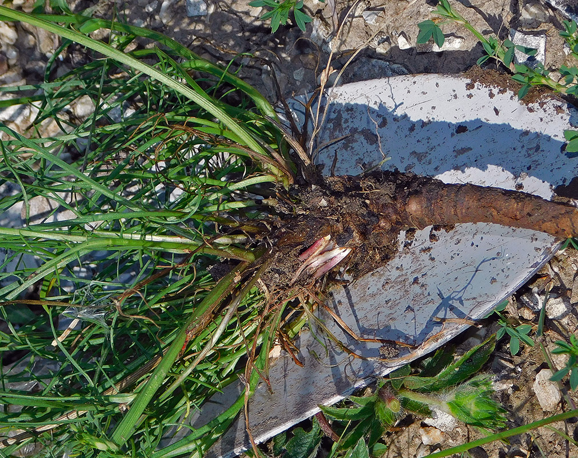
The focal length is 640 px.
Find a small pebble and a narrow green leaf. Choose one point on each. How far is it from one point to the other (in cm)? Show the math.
Small pebble: pixel (546, 391), depth ~ 25.8 cm
Narrow green leaf: pixel (454, 369), depth ~ 25.2 cm
Offset across the image ~ 4.0 cm
Depth offset = 25.8 - 25.2 = 0.6 cm
Distance = sqrt(offset across the image**2 + depth offset**2) = sqrt(4.0**2 + 0.6**2) = 4.0 cm
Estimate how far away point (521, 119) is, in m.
0.249
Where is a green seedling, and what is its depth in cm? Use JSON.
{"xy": [513, 331], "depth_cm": 25.2}
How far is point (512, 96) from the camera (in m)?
0.252
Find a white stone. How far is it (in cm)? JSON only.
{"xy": [446, 46], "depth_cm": 28.5}
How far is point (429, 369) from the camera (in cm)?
26.6
